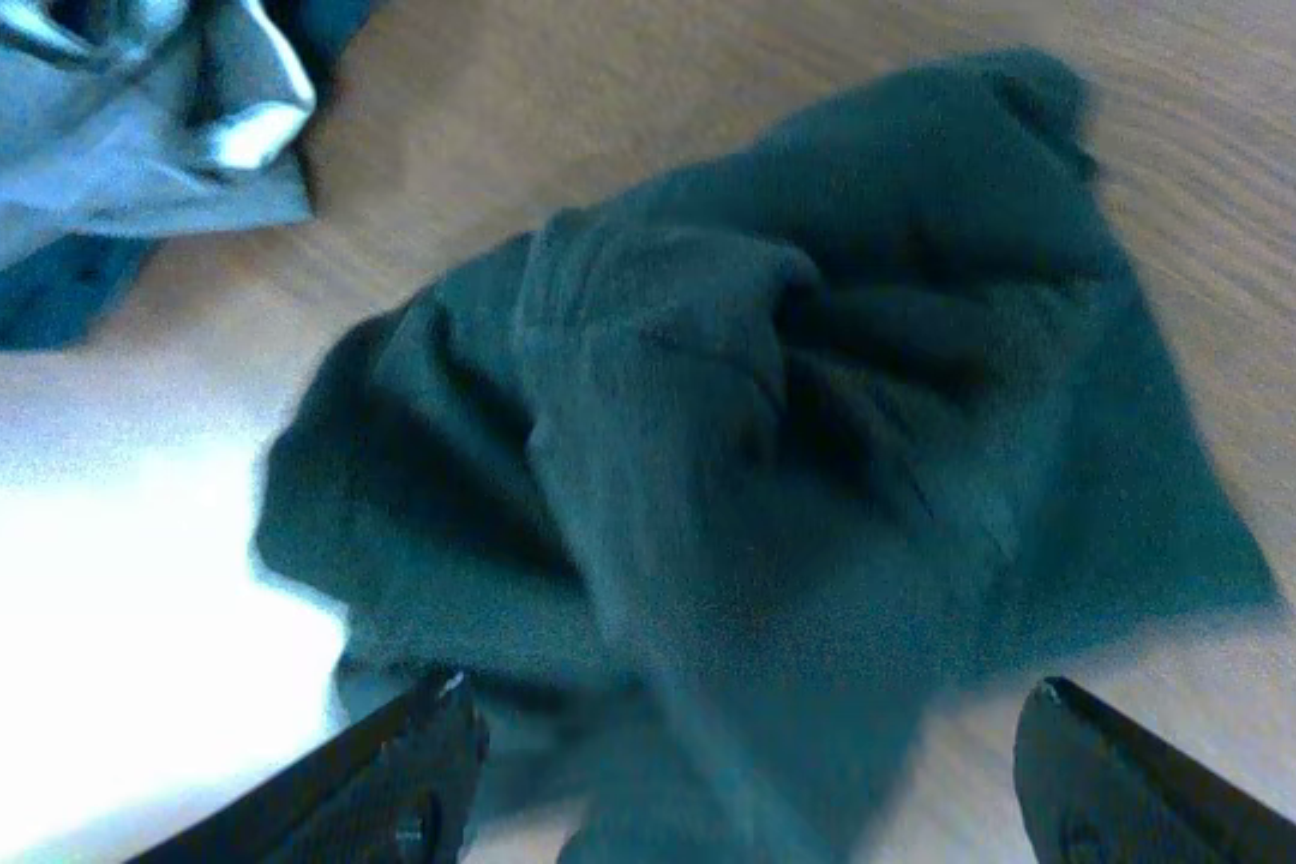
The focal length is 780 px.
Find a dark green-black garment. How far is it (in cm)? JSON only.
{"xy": [757, 452], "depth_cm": 16.5}
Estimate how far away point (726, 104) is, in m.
0.278
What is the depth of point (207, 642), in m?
0.312
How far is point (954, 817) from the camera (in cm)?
21.9
